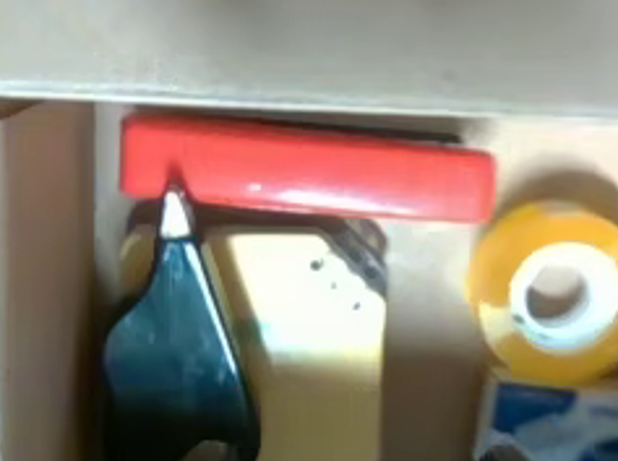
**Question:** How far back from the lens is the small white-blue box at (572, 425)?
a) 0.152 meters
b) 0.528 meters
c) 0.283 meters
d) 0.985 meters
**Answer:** c

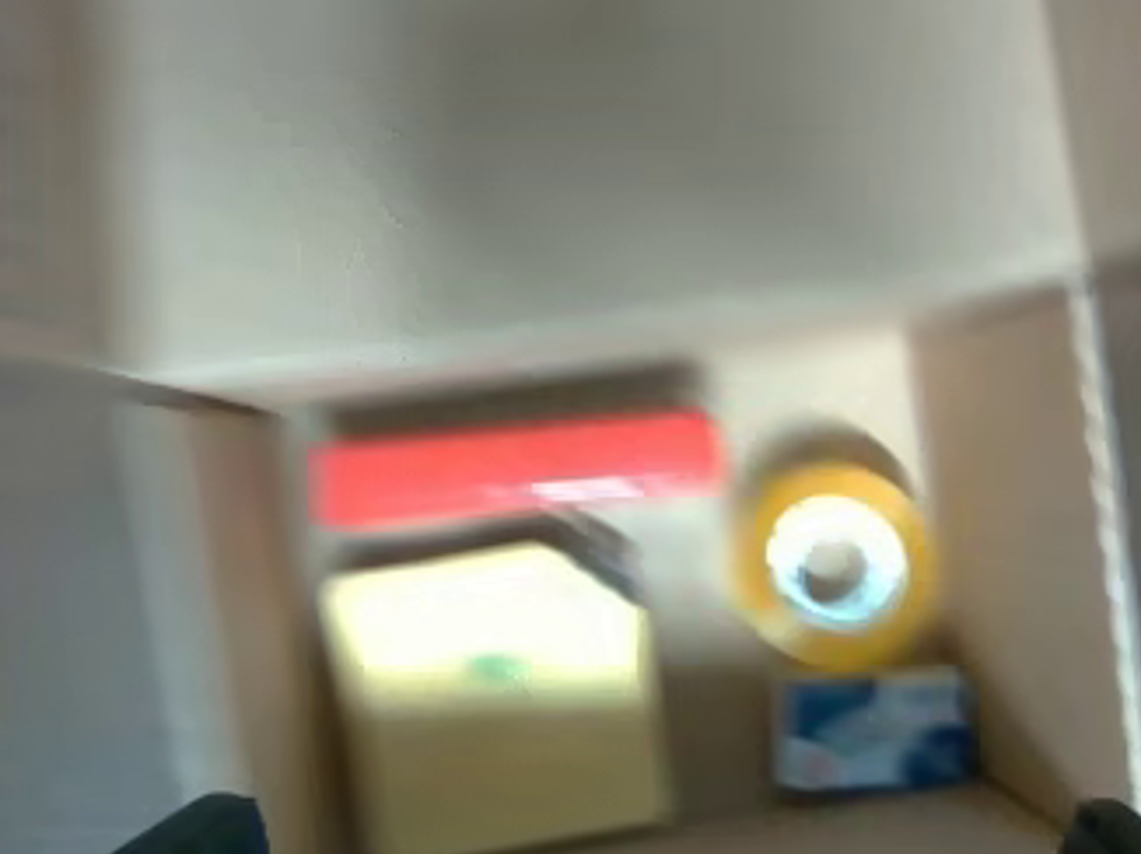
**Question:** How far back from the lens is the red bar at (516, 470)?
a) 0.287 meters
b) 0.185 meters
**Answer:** a

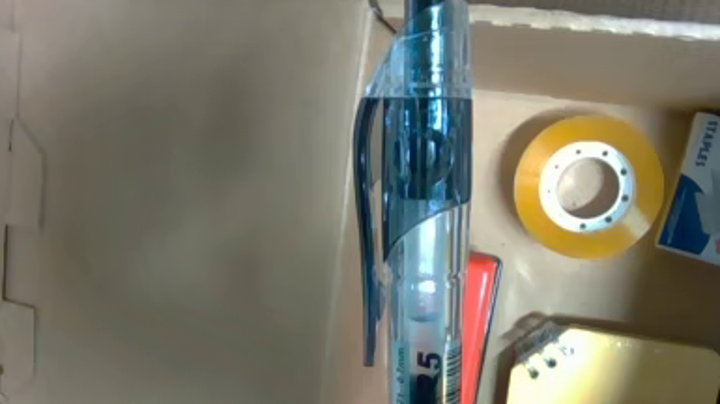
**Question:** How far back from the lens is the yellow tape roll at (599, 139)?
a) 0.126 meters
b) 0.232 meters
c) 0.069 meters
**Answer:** b

